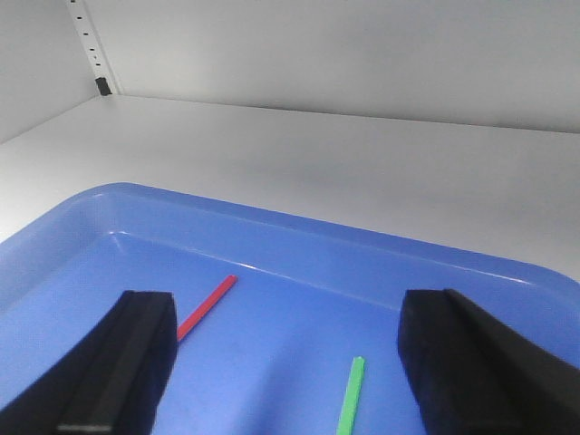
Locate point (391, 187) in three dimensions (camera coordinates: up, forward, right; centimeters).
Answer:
(1.1, 31.5, 7.1)

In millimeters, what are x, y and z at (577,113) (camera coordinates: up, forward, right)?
(65, 326, 209)

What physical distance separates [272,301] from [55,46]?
1.558 ft

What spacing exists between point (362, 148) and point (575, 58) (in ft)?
0.522

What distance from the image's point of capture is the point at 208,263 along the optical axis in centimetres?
27.5

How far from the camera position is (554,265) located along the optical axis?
0.768 ft

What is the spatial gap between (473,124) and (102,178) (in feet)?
1.062

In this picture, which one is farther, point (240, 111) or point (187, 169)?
point (240, 111)

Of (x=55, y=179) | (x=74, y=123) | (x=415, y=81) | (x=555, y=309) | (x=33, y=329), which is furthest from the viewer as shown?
(x=74, y=123)

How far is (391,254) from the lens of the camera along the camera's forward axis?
22.1cm

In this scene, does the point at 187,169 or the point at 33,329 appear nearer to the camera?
the point at 33,329

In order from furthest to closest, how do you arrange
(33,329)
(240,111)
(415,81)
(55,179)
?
(240,111)
(55,179)
(415,81)
(33,329)

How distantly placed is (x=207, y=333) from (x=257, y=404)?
0.167 ft

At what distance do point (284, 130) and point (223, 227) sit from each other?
6.86 inches

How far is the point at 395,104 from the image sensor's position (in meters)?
0.398

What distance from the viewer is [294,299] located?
0.241 metres

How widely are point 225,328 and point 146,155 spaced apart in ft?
0.797

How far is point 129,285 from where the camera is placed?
0.272m

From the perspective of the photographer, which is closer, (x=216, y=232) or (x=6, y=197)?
(x=216, y=232)

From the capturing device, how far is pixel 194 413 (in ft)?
0.647

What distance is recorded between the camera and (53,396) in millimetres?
79

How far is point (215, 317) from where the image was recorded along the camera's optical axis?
23.9 centimetres

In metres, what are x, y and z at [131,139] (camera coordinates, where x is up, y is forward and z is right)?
(0.066, 0.461, -0.164)
